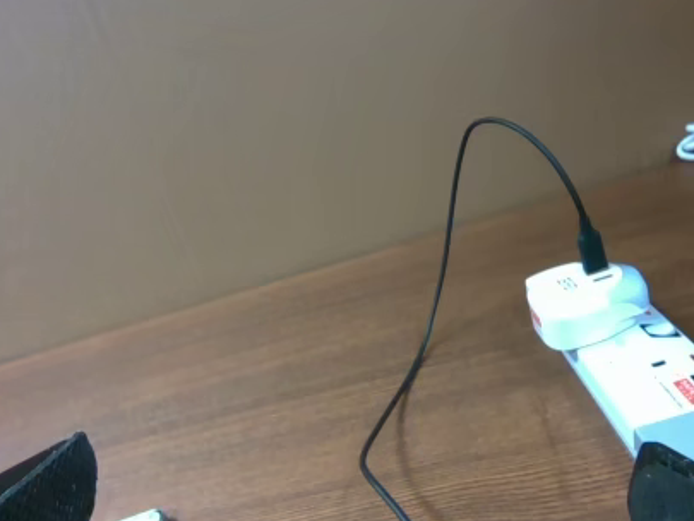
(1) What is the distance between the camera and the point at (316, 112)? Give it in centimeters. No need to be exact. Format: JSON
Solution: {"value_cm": 57}
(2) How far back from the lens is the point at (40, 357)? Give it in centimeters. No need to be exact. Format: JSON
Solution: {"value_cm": 69}
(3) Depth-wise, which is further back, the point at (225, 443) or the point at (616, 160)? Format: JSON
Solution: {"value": "point at (616, 160)"}
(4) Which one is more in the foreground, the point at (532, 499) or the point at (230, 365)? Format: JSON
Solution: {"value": "point at (532, 499)"}
